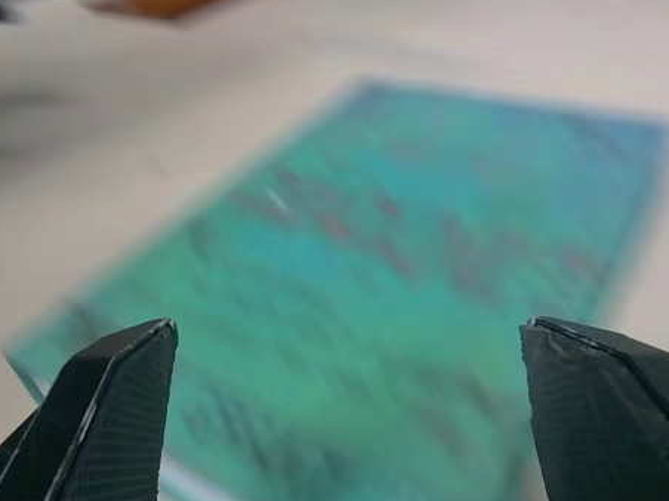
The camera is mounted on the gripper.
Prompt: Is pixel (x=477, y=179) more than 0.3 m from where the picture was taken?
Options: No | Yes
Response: No

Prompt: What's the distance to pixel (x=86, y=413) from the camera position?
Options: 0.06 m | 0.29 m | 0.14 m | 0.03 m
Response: 0.06 m

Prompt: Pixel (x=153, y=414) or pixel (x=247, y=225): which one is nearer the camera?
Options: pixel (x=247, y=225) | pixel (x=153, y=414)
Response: pixel (x=153, y=414)

